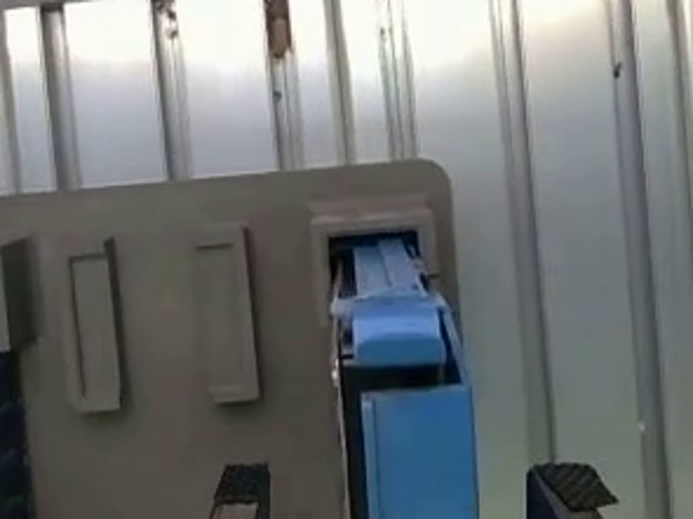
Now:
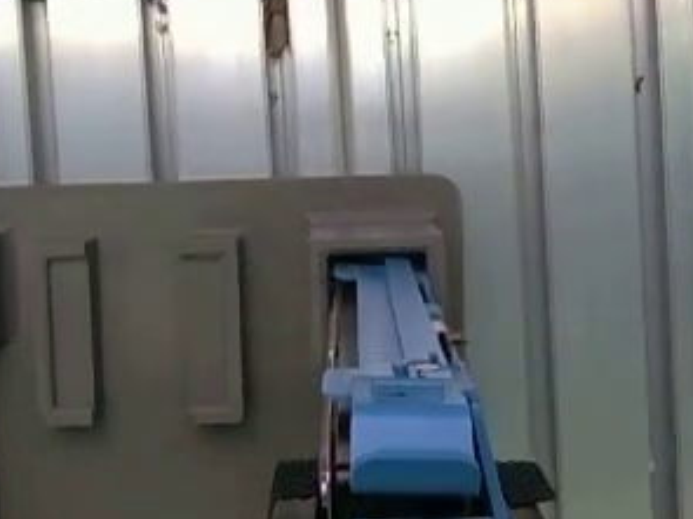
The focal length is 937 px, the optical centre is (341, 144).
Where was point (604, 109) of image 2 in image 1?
[586, 97]
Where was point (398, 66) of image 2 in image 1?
[392, 63]
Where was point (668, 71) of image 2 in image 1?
[644, 58]
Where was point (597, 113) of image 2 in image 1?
[579, 102]
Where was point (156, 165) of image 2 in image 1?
[171, 165]
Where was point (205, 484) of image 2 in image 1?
[225, 457]
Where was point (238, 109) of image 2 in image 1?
[245, 108]
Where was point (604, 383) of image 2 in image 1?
[594, 352]
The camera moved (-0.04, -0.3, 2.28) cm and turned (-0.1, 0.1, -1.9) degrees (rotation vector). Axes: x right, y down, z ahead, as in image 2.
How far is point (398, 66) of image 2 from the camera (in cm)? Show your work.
In image 1: (392, 63)
Lens distortion: small
With the camera's turn undone = (392, 63) rotated by (0.1, -0.1, 1.9) degrees = (393, 63)
Disparity in x = 393 − 398 = -5 px, too small to triangulate
Depth by eye ≈ 30.8 cm
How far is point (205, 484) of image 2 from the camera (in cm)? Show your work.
In image 1: (225, 457)
Lens distortion: small
With the camera's turn undone = (225, 457) rotated by (0.1, -0.1, 1.9) degrees = (213, 451)
Disparity in y = 451 − 484 = -33 px
Pixels from centre = 451 − 144 = 307 px
Depth = (focal length × move down − pixels from centre × move ahead) / disparity = (937 × (-0.3) − 307 × 2.28) / (-33) = (-281.1 − 699.96) / (-33) = -981.06 / (-33) = 29.7 cm
